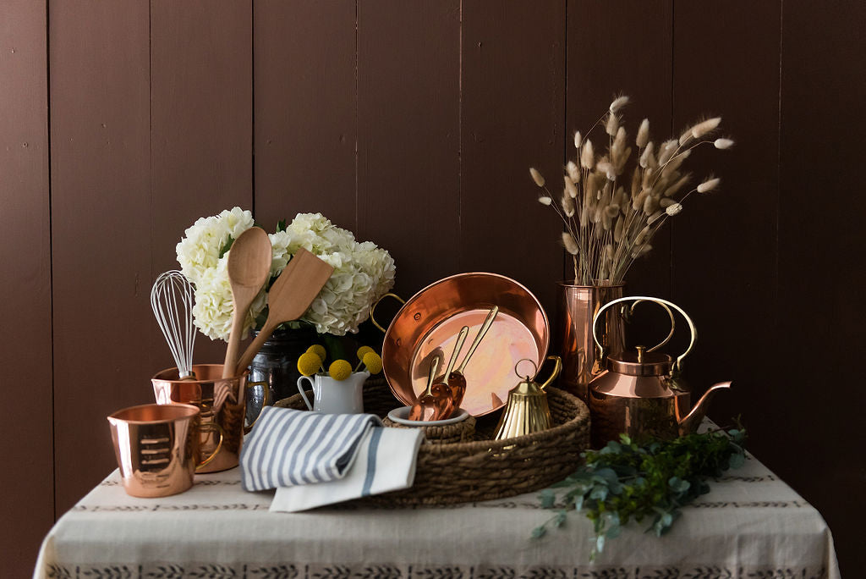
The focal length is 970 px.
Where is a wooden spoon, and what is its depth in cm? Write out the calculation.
Location: (245, 284)
Endpoints: (227, 376), (255, 227)
Span in the image = sqrt((255 - 227)**2 + (376 - 227)**2) = 152 px
Actual span ~ 22.0 cm
Distance from the camera = focal length * actual span / span in the image = 970 * 22.0 / 152 = 140.4 cm
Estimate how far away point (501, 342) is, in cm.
159.4
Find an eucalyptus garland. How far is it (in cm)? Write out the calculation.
Location: (641, 482)
Endpoints: (532, 532), (745, 438)
Span in the image = sqrt((745 - 532)**2 + (532 - 438)**2) = 233 px
Actual span ~ 29.9 cm
Distance from the camera = focal length * actual span / span in the image = 970 * 29.9 / 233 = 124.5 cm
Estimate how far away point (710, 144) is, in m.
1.713
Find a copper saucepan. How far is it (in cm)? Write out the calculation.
Location: (444, 326)
Endpoints: (382, 357), (546, 317)
Span in the image = sqrt((546 - 382)**2 + (357 - 317)**2) = 169 px
Actual span ~ 28.1 cm
Distance from the camera = focal length * actual span / span in the image = 970 * 28.1 / 169 = 161.3 cm
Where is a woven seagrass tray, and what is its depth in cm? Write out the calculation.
Location: (483, 454)
Endpoints: (276, 405), (587, 446)
Span in the image = sqrt((587 - 276)**2 + (446 - 405)**2) = 314 px
Actual span ~ 41.3 cm
Distance from the camera = focal length * actual span / span in the image = 970 * 41.3 / 314 = 127.6 cm
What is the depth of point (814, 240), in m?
1.723
